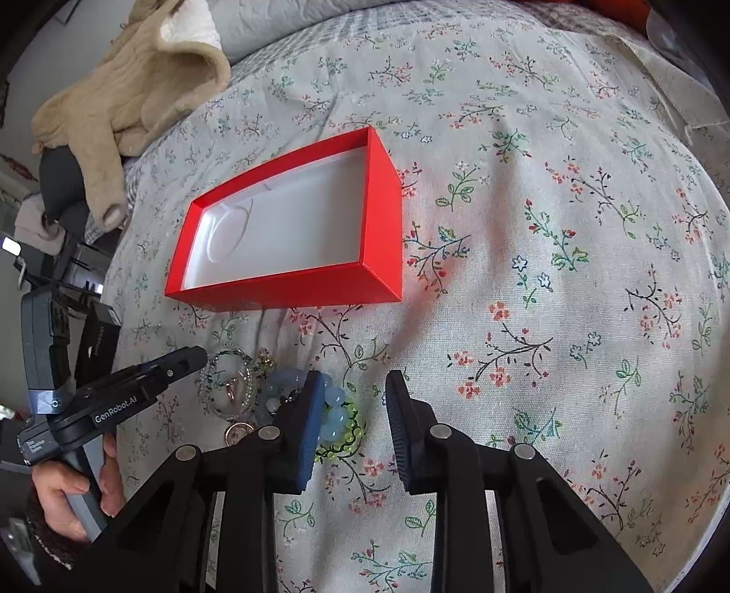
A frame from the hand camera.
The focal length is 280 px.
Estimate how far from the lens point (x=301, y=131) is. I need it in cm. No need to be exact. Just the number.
29
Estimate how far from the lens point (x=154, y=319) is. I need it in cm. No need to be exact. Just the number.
27
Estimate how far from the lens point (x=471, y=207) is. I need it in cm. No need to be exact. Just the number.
17
